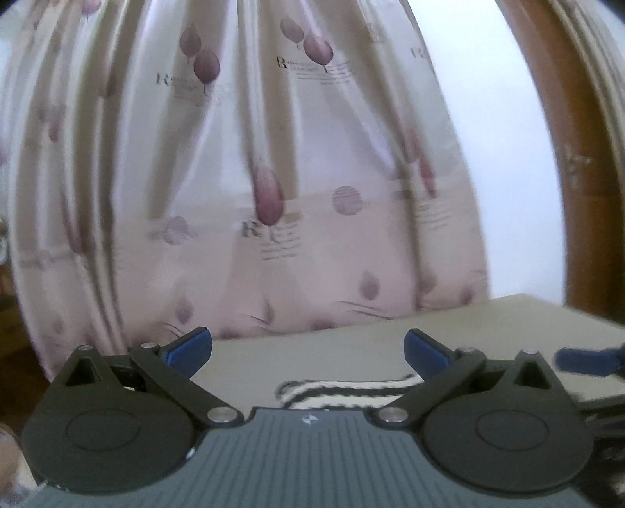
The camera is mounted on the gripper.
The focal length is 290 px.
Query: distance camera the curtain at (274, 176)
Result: Approximately 25.6 inches
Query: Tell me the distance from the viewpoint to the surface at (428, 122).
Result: Approximately 27.8 inches
